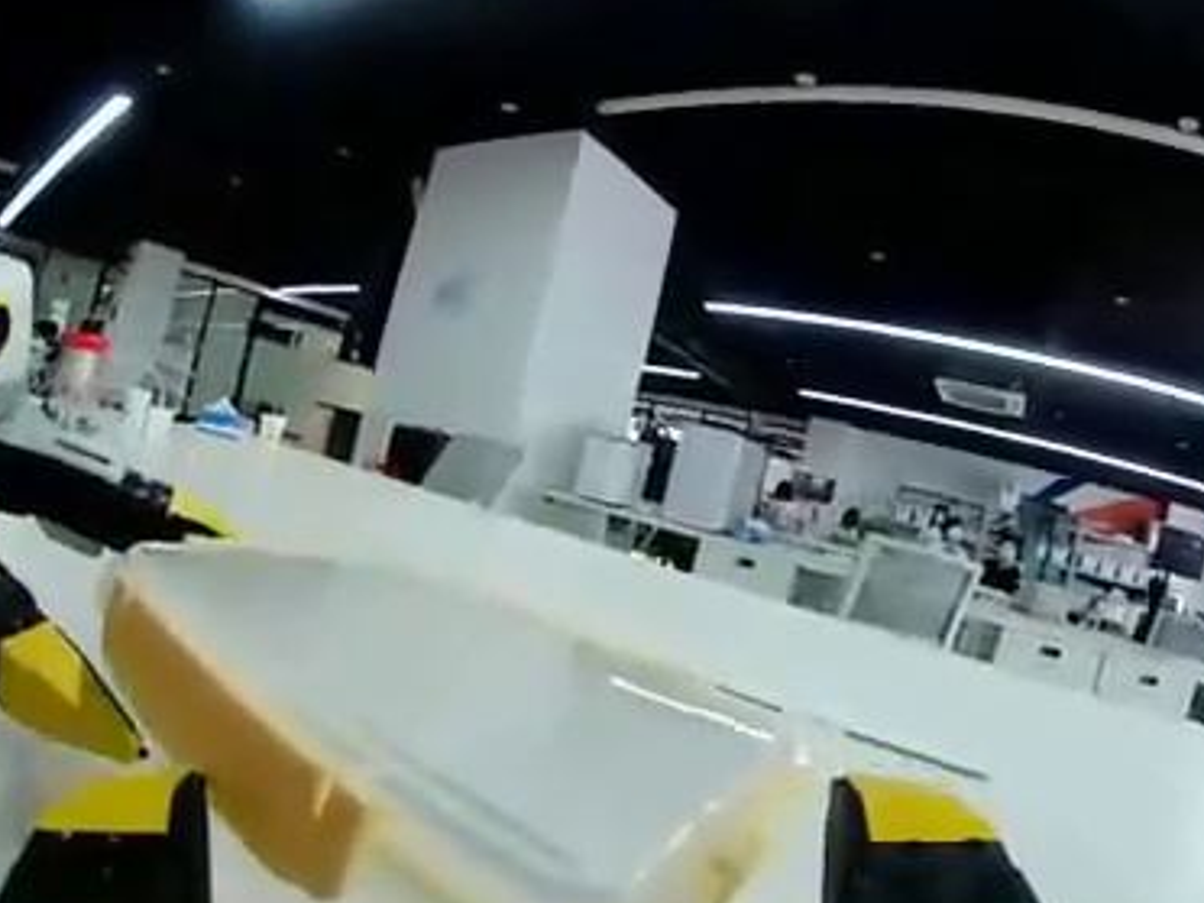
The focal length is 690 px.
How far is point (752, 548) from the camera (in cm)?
252.0
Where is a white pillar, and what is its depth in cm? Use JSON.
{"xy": [529, 286], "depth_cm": 326.1}
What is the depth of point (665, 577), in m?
1.053
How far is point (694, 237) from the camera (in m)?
4.374
